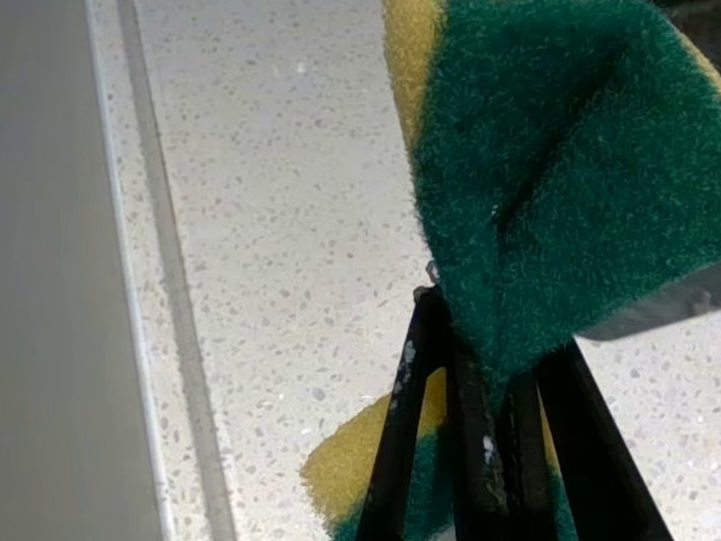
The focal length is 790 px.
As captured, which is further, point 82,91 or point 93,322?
point 82,91

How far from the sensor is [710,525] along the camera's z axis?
28.7 cm

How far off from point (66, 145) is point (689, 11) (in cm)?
63.9

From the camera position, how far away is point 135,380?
292 millimetres

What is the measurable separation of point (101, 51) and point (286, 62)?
3.93 inches

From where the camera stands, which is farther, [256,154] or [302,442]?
[256,154]

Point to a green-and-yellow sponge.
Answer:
[583,157]

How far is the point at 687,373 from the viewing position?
0.33 m

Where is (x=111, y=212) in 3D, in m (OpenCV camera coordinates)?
(-0.099, -0.022, 0.329)

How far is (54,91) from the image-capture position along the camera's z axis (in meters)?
0.31

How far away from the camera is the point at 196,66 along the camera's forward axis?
437 millimetres

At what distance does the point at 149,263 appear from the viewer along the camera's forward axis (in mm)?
324

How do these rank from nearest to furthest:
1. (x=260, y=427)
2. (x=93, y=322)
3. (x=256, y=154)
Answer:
(x=93, y=322) < (x=260, y=427) < (x=256, y=154)

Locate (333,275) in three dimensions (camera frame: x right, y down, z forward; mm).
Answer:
(-12, 3, 368)

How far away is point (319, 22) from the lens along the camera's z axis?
0.46m

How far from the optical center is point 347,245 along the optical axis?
1.236 feet

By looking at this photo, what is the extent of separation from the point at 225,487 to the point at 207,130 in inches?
7.41

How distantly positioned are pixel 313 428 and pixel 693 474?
15.5cm
